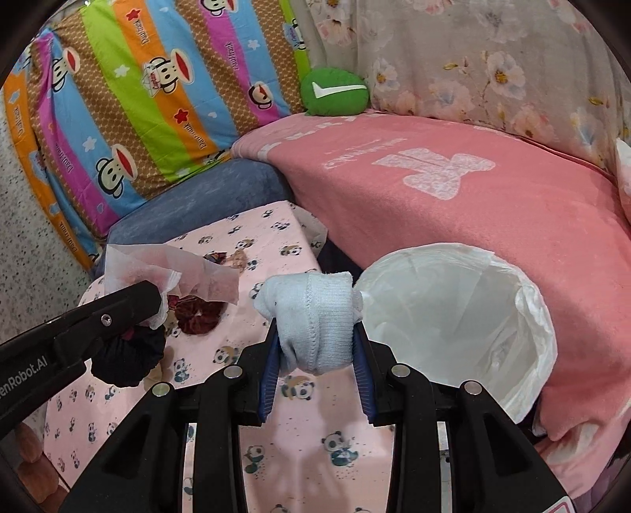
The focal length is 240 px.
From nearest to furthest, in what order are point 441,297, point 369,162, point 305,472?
point 305,472 → point 441,297 → point 369,162

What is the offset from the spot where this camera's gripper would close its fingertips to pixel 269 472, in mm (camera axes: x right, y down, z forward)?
(-46, 157, 36)

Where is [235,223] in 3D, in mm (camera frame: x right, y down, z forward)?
(-180, -92, 515)

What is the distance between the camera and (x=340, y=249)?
0.664 meters

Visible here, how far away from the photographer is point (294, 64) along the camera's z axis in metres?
0.940

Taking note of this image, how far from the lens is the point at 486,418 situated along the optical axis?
0.051m

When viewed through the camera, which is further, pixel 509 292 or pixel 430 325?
pixel 430 325

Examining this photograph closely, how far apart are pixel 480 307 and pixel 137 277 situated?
0.411 m

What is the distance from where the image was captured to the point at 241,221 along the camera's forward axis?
20.23 inches

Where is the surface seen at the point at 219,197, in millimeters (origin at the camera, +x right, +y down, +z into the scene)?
(-319, -222, 738)

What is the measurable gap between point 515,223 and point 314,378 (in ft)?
1.208

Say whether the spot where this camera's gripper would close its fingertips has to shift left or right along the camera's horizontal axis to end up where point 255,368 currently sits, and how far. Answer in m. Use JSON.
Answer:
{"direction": "left", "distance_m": 0.023}

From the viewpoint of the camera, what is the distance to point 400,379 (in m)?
0.072

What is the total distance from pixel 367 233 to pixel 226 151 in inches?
34.85

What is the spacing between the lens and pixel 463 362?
0.365 metres

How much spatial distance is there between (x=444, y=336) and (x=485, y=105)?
845 mm

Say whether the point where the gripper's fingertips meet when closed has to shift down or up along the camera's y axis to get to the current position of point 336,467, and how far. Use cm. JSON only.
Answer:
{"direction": "down", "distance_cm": 14.3}

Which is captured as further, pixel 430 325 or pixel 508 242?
pixel 430 325

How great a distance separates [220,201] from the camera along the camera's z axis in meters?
0.736

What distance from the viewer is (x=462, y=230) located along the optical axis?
316 mm

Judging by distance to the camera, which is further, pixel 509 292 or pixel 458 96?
pixel 458 96

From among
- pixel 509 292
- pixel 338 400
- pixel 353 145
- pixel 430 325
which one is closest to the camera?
pixel 338 400

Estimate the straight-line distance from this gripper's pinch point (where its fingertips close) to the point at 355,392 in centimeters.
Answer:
12.8

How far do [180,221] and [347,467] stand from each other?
0.753m

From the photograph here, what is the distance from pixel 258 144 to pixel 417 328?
2.843 ft

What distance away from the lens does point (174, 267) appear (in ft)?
0.432

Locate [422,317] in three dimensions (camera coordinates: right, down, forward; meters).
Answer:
(0.186, 0.090, 0.396)
